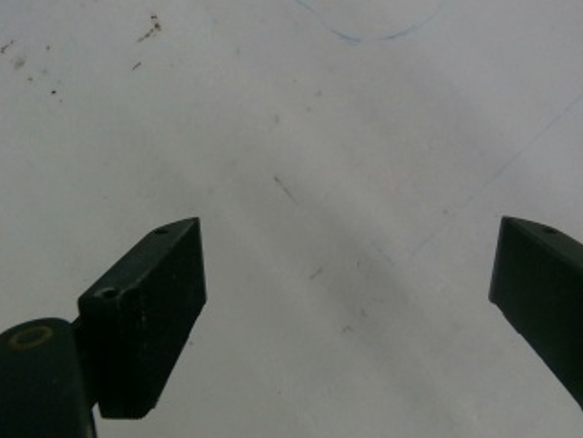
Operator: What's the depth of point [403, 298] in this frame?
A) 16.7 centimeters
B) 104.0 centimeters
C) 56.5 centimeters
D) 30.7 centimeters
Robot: A)
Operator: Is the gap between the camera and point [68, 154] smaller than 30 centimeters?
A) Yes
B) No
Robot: A)
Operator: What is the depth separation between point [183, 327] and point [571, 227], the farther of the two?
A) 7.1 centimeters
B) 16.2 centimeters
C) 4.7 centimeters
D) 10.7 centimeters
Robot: A)
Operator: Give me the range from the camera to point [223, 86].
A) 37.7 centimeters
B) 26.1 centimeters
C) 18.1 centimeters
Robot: C)
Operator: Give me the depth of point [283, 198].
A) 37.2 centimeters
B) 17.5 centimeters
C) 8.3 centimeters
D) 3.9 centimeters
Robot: B)
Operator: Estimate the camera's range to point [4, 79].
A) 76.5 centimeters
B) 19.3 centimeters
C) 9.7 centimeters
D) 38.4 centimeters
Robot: B)
